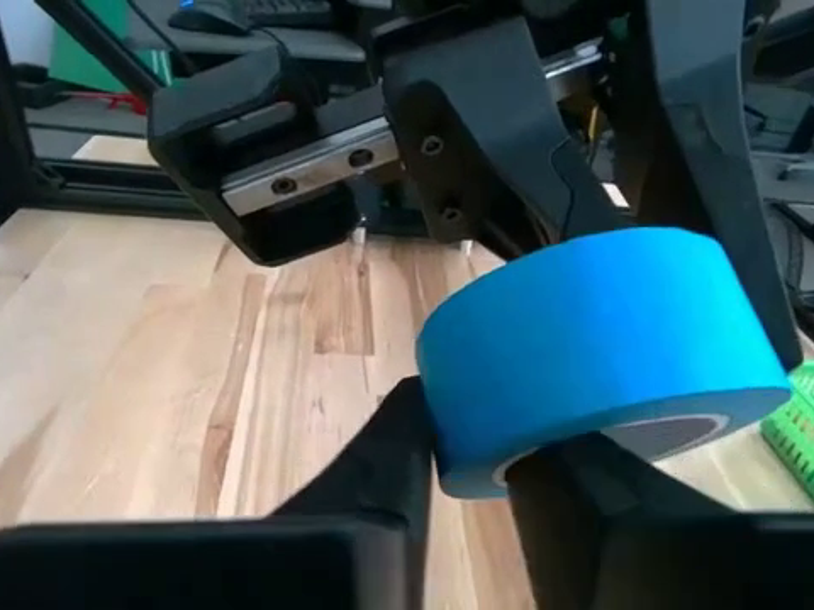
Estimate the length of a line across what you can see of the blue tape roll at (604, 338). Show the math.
Physical size ~ 5.2 cm
Edge pixels: (426, 394), (754, 314)
Apparent size = sqrt((754 - 426)**2 + (394 - 314)**2) = 338 px
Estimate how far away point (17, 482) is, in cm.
28.3
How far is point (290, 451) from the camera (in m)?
0.33
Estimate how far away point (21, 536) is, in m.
0.03
